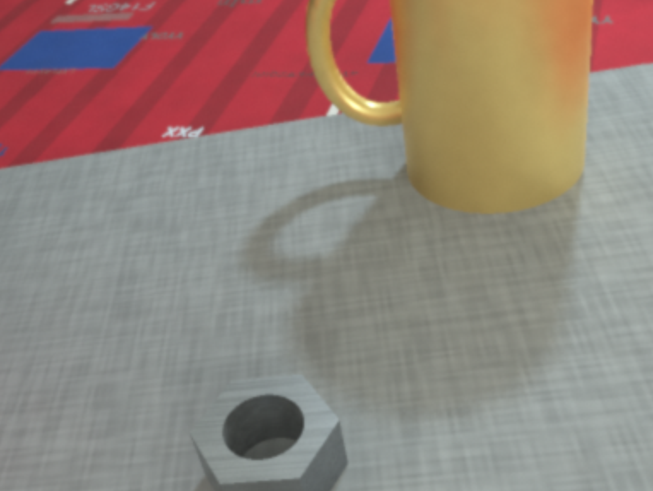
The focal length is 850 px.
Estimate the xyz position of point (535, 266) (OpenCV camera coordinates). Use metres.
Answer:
(0.075, 0.008, 0.314)

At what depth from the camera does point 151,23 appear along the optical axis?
1.839 ft

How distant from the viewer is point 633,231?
12.67 inches

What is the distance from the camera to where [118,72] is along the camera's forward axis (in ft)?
1.663

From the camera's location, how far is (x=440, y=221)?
343 millimetres

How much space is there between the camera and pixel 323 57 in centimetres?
35.1

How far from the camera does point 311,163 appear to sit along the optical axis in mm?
391

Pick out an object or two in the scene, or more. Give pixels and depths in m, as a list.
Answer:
- mug (481,35): 0.297 m
- nut (284,476): 0.230 m

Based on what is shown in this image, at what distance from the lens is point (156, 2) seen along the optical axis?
23.17 inches

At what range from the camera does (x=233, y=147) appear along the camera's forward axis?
16.27 inches
